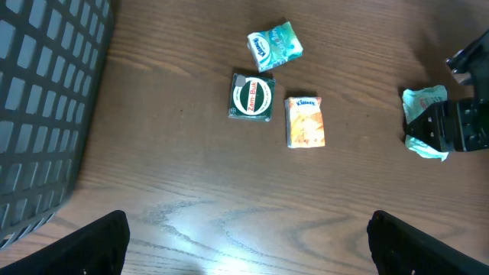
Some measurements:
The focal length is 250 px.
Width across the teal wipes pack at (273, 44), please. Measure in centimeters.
6.9 cm

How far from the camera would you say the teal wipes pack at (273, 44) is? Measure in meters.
0.357 m

